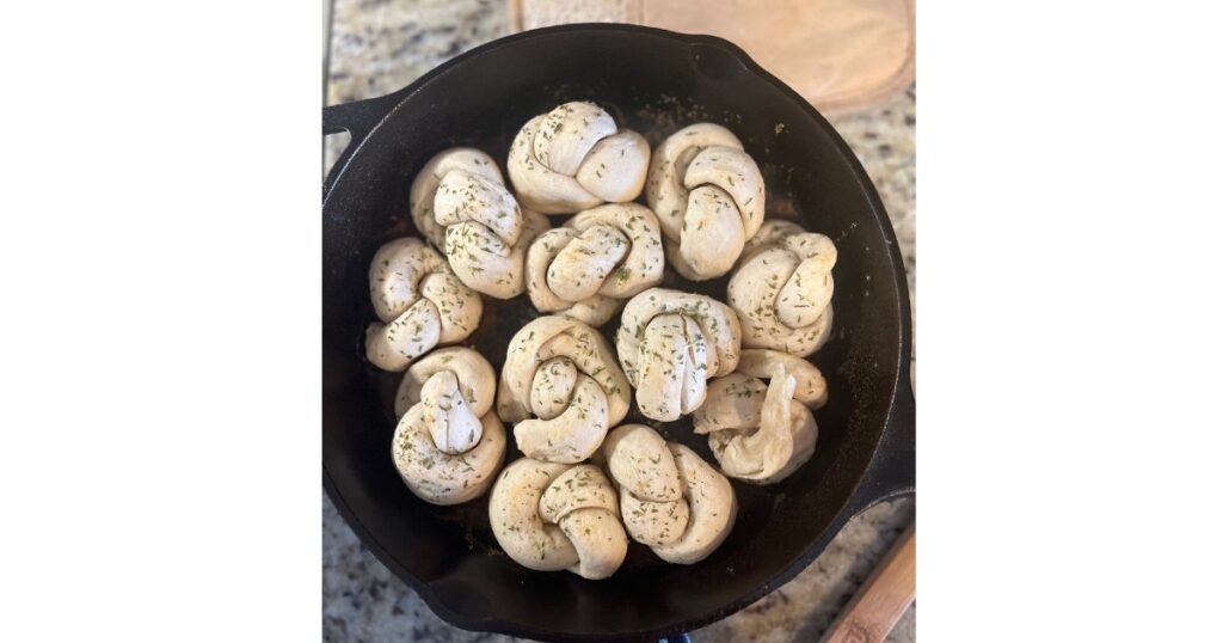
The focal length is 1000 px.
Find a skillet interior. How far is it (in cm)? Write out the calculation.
Location: (651, 109)
Edge pixels: (528, 634), (675, 36)
Size in the image = √((675 − 528)² + (634 − 36)²) = 616 px
Real size ≈ 29.0 cm
Depth = focal length × real size ÷ size in the image = 1000 × 29.0 ÷ 616 = 47.1 cm
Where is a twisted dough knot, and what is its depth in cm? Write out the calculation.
Location: (448, 428)
Edge pixels: (446, 503), (452, 348)
Size in the image = √((452 − 446)² + (503 − 348)²) = 155 px
Real size ≈ 7.3 cm
Depth = focal length × real size ÷ size in the image = 1000 × 7.3 ÷ 155 = 47.1 cm
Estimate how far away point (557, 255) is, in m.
0.466
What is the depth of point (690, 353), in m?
0.438
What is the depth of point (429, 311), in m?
0.477
